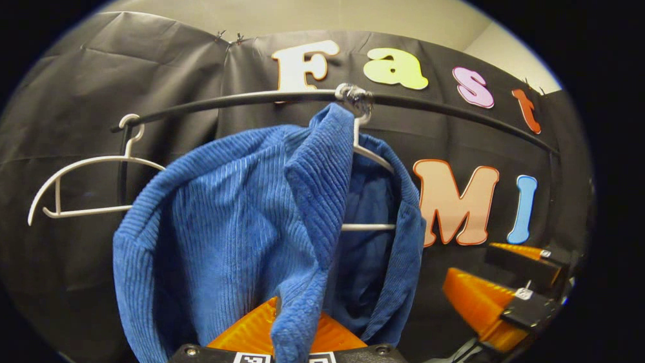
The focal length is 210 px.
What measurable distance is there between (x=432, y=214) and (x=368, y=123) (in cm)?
36.1

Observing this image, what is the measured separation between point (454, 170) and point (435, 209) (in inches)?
5.96

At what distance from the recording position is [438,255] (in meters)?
0.542

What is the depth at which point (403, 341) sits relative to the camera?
0.550 metres

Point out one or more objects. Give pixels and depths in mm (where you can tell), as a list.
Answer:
- black rail [235, 98]: 227 mm
- empty white hanger [87, 181]
- blue corduroy jacket [235, 226]

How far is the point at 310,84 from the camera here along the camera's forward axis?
66.9 centimetres

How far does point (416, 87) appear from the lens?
605 mm

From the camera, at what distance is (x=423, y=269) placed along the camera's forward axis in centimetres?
54.7

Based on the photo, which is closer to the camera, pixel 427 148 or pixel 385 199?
pixel 385 199

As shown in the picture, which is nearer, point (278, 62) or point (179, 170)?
point (179, 170)

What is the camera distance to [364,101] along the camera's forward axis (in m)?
0.229

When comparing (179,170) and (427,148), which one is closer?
(179,170)

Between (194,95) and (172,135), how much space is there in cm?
21.5

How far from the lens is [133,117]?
226 mm

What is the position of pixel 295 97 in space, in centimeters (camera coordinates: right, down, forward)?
(-2.8, -11.4, 22.8)

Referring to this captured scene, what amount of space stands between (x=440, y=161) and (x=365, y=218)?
42.6cm

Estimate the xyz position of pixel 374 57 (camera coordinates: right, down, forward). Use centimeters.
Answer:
(22.0, -53.3, 63.7)

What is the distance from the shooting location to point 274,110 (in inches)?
27.22
